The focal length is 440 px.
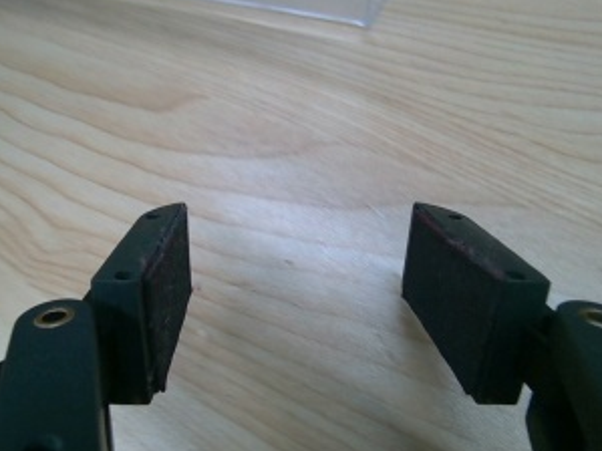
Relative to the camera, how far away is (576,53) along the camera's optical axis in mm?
150

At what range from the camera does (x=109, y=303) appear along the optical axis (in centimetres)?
6.5

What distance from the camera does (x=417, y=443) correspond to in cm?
10.0

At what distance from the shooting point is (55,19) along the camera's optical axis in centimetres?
19.0

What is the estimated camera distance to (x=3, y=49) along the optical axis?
7.24 inches

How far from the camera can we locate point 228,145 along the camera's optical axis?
0.146 m

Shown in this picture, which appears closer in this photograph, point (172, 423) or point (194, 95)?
point (172, 423)

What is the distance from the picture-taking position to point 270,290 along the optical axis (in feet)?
0.395

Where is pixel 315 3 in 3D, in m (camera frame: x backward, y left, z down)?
(-0.166, -0.005, -0.085)

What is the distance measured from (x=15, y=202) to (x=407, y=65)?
0.145 m

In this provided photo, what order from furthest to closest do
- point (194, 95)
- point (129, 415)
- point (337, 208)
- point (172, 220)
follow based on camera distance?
point (194, 95)
point (337, 208)
point (129, 415)
point (172, 220)

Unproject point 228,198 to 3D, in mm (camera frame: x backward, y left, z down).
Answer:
(-136, 23, -9)

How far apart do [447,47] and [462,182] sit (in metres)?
0.057

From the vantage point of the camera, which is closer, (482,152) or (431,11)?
(482,152)

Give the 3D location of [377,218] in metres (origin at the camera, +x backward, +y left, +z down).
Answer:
(-0.128, -0.022, -0.002)

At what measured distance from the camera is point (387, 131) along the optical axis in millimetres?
142

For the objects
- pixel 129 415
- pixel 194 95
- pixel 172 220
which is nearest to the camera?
pixel 172 220

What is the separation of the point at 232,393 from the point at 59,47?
0.165 meters

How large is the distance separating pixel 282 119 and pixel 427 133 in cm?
4.7

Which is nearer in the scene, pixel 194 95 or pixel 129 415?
pixel 129 415

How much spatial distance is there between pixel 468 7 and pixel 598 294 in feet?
0.366

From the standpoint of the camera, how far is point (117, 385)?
0.223 ft
